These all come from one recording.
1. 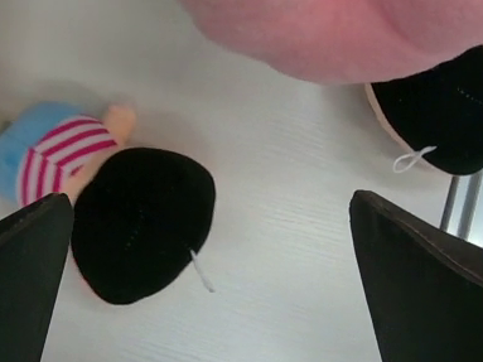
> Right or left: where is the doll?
Left
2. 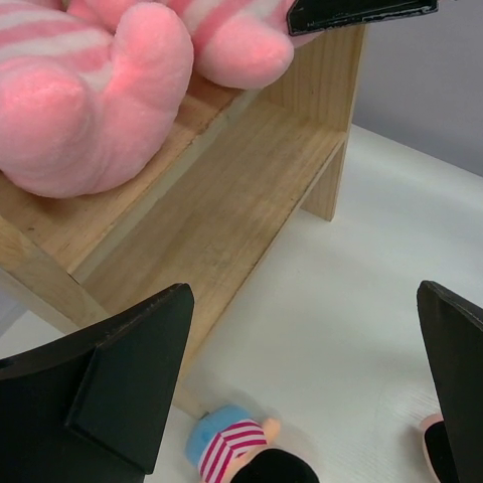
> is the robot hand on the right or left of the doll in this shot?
Right
